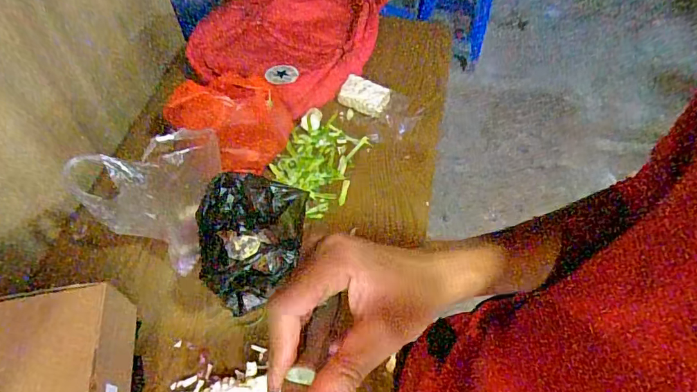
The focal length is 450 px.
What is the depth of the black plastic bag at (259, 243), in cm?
68.3
